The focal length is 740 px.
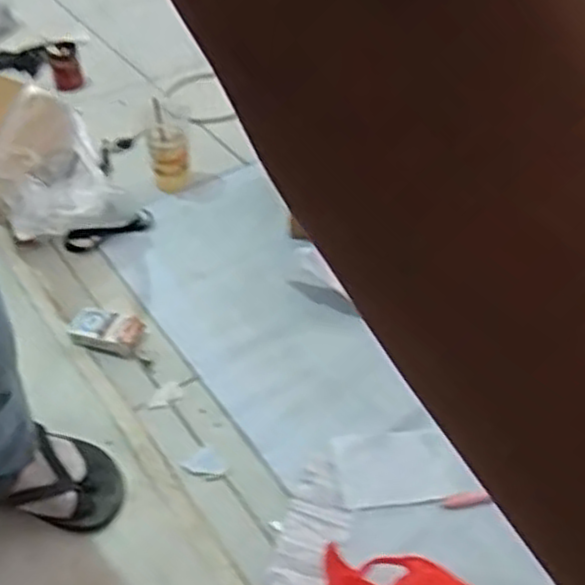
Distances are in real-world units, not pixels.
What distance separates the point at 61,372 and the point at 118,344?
9.0cm

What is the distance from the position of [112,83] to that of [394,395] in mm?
981

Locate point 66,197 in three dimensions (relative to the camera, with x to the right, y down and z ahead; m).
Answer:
(-0.334, -0.140, 1.078)

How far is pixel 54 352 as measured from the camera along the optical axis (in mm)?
1059

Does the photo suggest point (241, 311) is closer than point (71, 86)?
Yes

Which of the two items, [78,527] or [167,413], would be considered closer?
[78,527]

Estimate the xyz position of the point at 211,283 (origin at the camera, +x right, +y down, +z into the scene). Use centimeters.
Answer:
(-12.9, -1.4, 115.9)

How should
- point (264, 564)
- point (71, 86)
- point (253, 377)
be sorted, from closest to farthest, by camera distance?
point (264, 564) < point (253, 377) < point (71, 86)

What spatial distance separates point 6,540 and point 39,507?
0.051 m

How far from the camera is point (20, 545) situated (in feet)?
2.798

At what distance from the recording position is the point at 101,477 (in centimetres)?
90.7

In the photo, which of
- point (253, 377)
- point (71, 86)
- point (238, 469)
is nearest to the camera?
point (238, 469)

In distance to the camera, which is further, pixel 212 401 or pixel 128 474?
pixel 212 401

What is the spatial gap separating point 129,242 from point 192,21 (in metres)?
1.068

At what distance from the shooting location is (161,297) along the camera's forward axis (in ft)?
3.762

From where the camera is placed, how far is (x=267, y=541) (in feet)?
2.824

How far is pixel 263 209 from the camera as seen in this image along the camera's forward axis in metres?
1.320

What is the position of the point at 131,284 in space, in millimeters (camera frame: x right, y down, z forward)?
(-258, -13, 1167)

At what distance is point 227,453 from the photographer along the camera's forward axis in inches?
37.39

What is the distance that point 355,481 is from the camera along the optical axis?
3.003 feet

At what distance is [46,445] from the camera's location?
88.0 cm

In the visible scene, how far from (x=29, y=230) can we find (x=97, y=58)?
0.752 m
